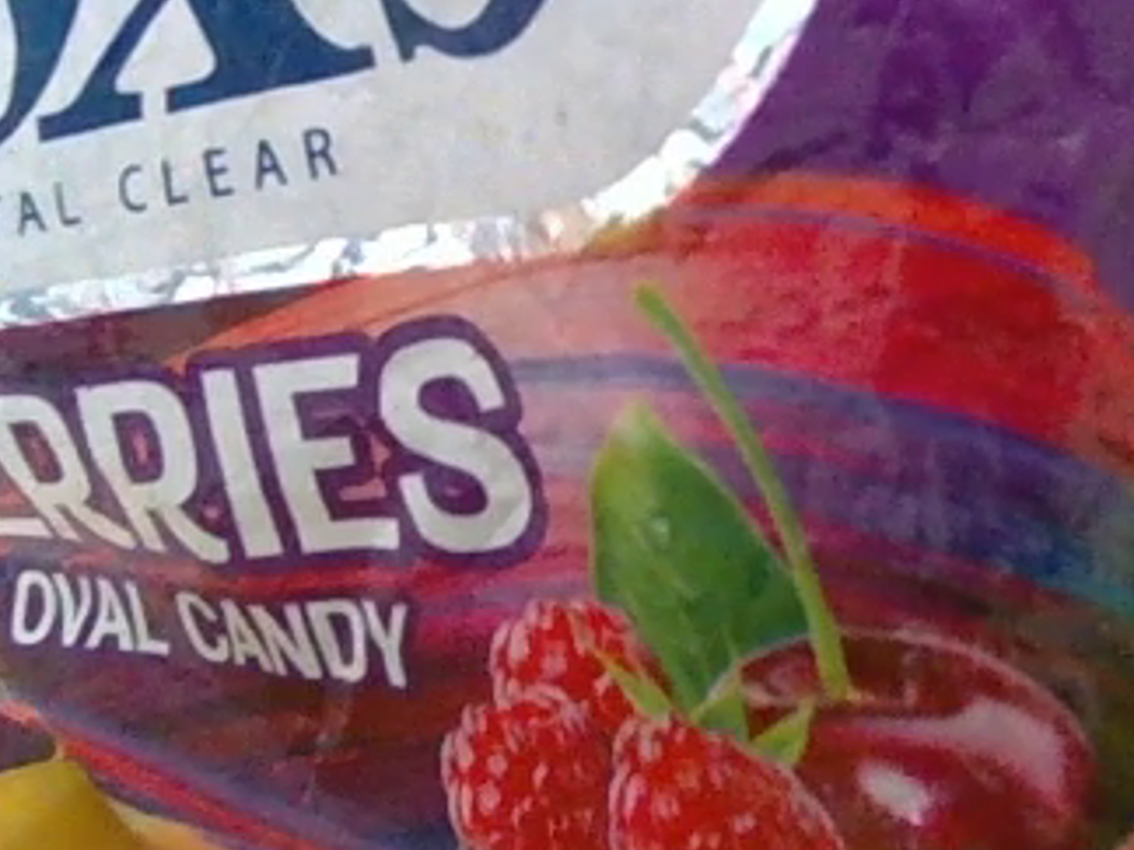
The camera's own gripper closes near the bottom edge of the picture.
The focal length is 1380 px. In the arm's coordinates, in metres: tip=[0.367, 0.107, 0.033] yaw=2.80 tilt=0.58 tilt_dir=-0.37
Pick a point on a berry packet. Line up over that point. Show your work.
Berry packet: pixel (638, 344)
Where the gripper would land: (712, 830)
Offset right in the image ~ 0.008 m, ignoring height (the point only appears left of the landing spot because of the viewpoint)
Offset up in the image ~ 0.046 m
Image right, in the arm's axes = (cos(yaw), sin(yaw)) = (cos(2.80), sin(2.80)) = (-0.942, 0.335)
Image up, in the arm's axes = (-sin(yaw), cos(yaw)) = (-0.335, -0.942)
Move = offset right * image right + offset up * image up = 0.008 * (-0.942, 0.335) + 0.046 * (-0.335, -0.942) = (-0.023, -0.041) m
New position = tip + move = (0.367, 0.107) + (-0.023, -0.041) = (0.344, 0.066) m
Length of the move = sqrt((-0.023)**2 + (-0.041)**2) = 0.047 m
Lined up to begin with (within 0.02 m)? 0.047 >= 0.02, so no
